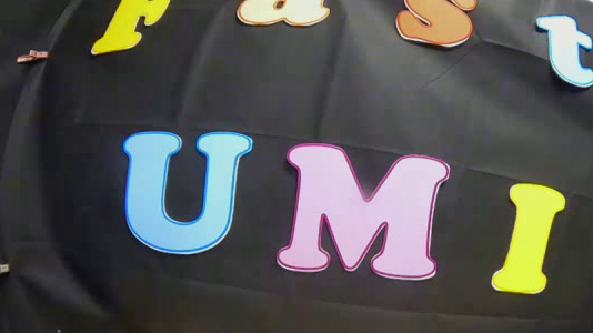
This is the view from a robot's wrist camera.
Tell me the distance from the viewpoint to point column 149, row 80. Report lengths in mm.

834

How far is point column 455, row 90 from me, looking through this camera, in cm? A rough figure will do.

75

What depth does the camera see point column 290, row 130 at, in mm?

776

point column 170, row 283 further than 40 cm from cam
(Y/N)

Y

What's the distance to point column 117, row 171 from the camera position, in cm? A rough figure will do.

82

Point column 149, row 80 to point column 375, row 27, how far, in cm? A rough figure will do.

55

